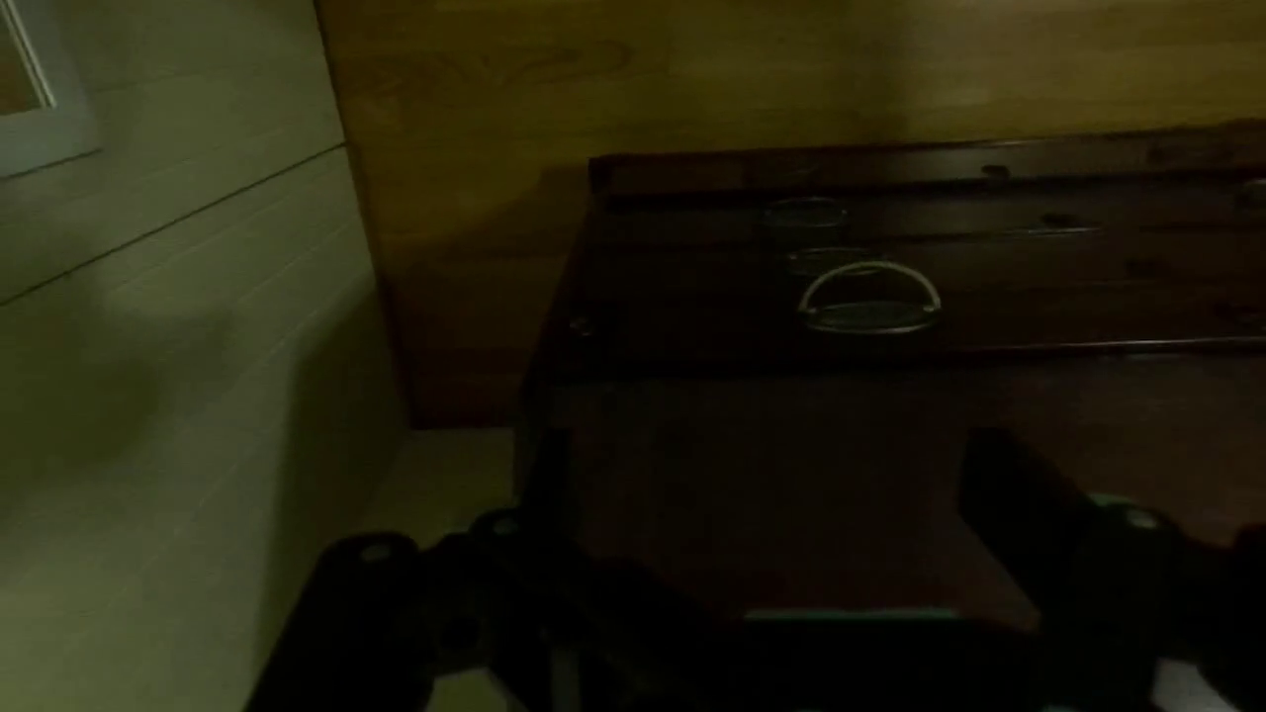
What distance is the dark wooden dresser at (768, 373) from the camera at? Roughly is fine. 47 cm
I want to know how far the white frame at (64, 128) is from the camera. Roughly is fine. 59 cm
